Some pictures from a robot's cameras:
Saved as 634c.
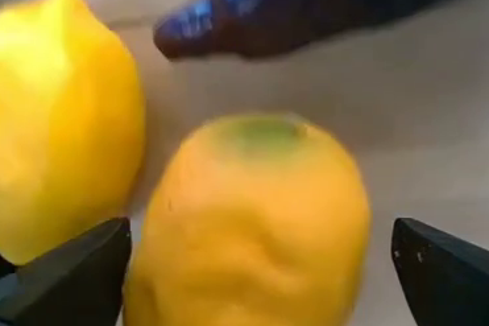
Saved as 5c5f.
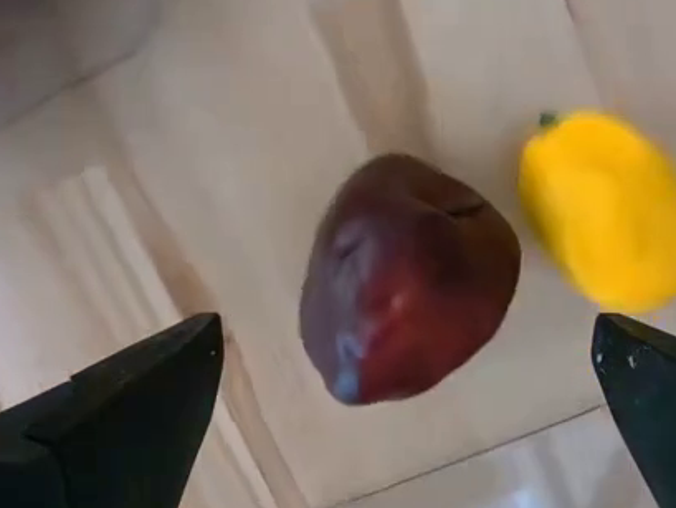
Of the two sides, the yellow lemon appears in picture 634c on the left.
